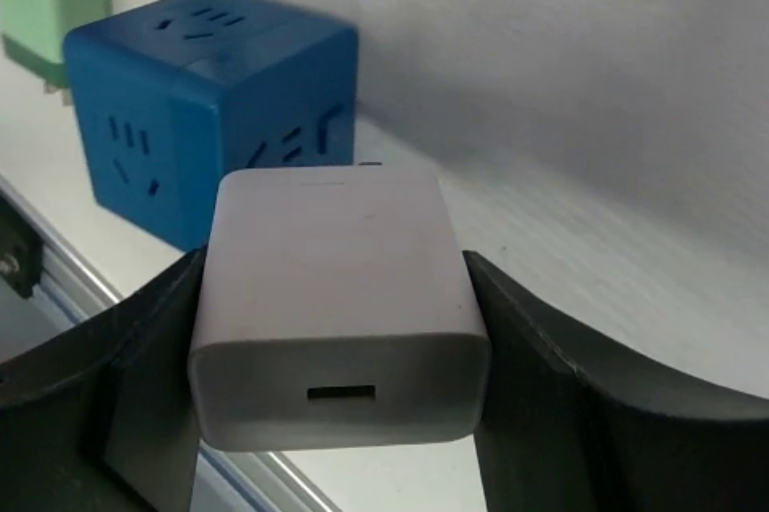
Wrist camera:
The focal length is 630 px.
[request] Which side of the blue cube socket, left or right in the image, would need padding to protect it from a sideways knock against the white rectangular charger block at column 336, row 289?
[reply] right
[request] If I nudge the blue cube socket closer to the white rectangular charger block at column 336, row 289, which way does it travel in the photo, right or left?
[reply] right
